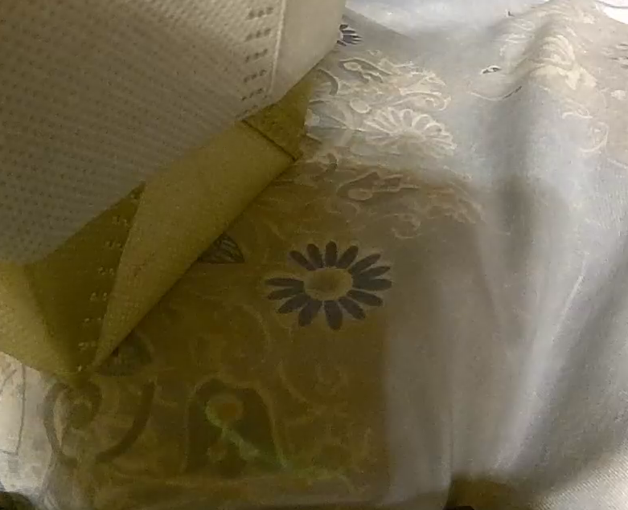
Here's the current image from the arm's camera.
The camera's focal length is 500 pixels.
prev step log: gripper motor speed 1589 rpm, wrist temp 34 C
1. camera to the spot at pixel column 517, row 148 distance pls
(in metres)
0.149
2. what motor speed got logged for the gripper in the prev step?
1589 rpm
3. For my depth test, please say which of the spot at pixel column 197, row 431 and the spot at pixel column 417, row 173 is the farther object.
spot at pixel column 417, row 173
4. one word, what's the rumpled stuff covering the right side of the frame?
Fabric
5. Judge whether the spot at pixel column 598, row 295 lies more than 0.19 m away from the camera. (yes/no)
No.
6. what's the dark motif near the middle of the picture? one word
Flower
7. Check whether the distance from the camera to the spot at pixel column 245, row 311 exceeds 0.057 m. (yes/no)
Yes.
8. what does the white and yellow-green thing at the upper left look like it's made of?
It looks like a non-woven, fabric-like material with small embossed dots.
